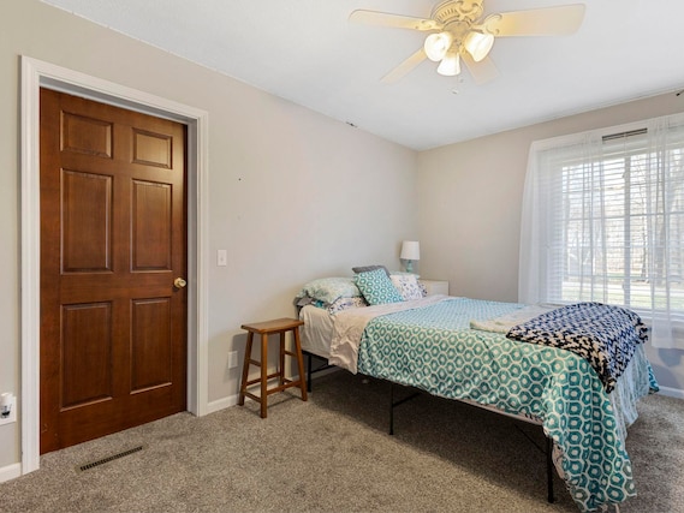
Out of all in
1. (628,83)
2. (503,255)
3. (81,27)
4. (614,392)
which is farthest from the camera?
(503,255)

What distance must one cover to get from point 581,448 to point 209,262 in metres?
2.40

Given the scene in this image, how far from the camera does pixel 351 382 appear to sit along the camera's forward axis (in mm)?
3207

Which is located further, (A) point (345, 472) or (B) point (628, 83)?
(B) point (628, 83)

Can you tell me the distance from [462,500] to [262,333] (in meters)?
1.53

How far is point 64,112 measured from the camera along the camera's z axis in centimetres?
205

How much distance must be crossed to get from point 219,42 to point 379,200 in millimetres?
2290

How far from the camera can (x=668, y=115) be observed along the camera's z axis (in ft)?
9.43

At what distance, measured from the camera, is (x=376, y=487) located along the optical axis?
174 centimetres

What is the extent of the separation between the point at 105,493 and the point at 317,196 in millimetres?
2571

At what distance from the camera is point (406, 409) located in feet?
8.69

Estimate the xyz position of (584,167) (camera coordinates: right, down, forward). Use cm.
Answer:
(229, -84, 328)

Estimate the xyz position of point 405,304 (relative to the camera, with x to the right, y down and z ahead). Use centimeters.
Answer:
(55, 42, 303)

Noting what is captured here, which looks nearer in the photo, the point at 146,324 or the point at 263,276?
the point at 146,324

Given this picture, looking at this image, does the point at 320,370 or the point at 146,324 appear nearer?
the point at 146,324

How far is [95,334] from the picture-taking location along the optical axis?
7.12 ft

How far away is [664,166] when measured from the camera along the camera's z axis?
2875 mm

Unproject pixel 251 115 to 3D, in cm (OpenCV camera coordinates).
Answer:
(-73, -114, 282)

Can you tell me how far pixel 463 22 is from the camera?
172 centimetres

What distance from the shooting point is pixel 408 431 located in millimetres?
2311

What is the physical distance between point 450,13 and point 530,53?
3.27 ft

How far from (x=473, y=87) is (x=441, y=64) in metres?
1.12

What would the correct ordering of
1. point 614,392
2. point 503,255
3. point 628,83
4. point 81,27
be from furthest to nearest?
1. point 503,255
2. point 628,83
3. point 81,27
4. point 614,392
